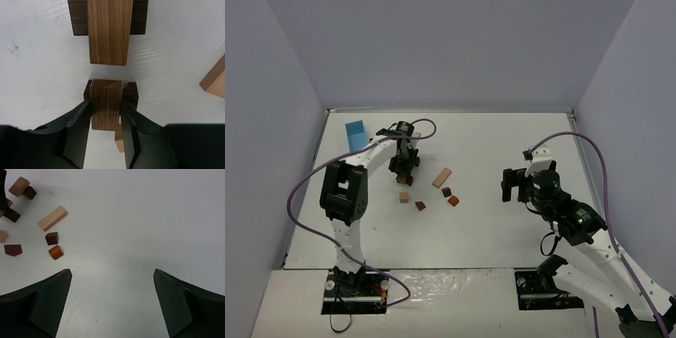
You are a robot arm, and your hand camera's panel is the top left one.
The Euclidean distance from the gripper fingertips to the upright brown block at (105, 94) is 22 mm.
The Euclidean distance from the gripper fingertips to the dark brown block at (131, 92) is 30 mm.
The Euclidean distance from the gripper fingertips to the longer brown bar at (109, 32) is 76 mm.
